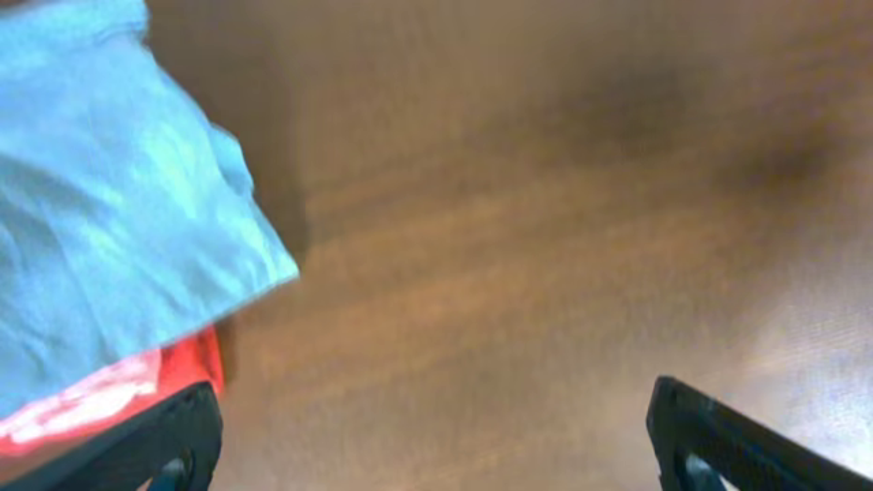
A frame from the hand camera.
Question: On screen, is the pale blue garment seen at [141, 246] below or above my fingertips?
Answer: Above.

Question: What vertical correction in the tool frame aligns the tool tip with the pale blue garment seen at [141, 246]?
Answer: 2.5cm down.

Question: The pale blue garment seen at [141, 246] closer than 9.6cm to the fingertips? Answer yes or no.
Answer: No.

